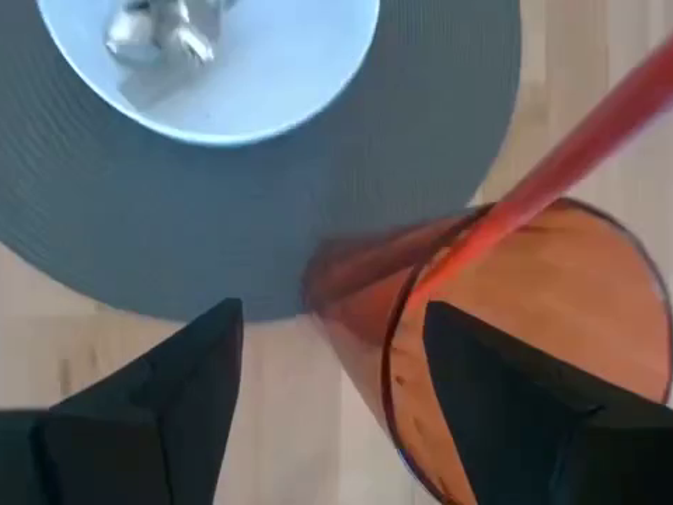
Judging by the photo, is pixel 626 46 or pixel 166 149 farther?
pixel 626 46

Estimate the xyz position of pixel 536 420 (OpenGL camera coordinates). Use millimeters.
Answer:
(29, -25, -70)

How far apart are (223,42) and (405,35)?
0.12 meters

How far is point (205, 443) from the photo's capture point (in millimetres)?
76

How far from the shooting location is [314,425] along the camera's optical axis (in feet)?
0.91

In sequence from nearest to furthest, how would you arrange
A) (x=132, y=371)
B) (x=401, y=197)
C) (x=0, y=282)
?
(x=132, y=371) < (x=0, y=282) < (x=401, y=197)

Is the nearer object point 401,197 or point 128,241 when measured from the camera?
point 128,241

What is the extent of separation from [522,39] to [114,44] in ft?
0.87

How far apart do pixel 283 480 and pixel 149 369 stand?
23.5cm

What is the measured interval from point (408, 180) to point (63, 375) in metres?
0.24

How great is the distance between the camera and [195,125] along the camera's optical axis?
254 mm

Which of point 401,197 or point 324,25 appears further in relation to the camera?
point 401,197

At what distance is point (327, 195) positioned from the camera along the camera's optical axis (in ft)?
0.94

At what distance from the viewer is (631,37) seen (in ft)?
1.14

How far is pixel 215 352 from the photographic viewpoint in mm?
77

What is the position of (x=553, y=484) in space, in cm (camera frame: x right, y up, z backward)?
(3.0, -3.3, -6.6)

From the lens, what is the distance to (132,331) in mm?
253

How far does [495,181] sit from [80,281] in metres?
0.27

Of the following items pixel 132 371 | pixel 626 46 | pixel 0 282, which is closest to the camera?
pixel 132 371

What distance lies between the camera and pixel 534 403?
0.07m

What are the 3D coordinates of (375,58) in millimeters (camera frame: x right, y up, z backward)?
(24, 126, -298)

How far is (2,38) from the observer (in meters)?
0.24
